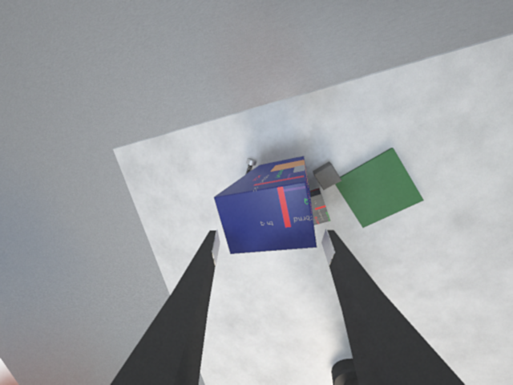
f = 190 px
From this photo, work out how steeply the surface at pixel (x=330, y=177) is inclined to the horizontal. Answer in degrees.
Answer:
0°
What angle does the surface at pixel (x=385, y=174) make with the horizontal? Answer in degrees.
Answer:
0°
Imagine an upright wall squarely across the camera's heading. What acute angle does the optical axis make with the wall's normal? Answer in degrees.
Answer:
69°
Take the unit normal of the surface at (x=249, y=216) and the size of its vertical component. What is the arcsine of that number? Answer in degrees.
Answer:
90°
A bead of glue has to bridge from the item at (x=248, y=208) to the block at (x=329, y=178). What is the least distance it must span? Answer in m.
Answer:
0.008 m
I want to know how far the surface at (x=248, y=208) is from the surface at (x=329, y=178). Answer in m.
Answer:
0.155 m
